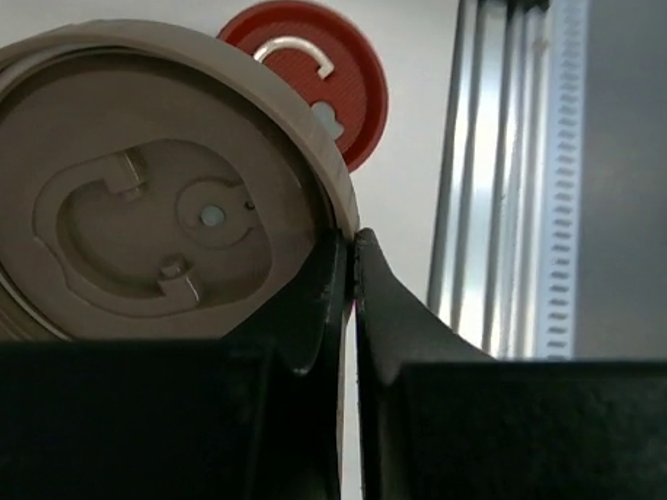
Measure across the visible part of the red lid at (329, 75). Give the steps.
True span ≈ 10.6 cm
Edges: (258, 3), (383, 130)
Span in pixels = √((383 - 258)² + (130 - 3)²) = 178 px
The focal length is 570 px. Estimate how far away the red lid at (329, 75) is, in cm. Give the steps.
Depth = focal length · true span / span in pixels = 570 · 10.6 / 178 = 33.9 cm
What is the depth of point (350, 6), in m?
0.432
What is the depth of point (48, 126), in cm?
13.4
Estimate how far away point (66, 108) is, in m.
0.132
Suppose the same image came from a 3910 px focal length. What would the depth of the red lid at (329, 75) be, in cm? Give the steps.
Depth = focal length · true span / span in pixels = 3910 · 10.6 / 178 = 232.8 cm
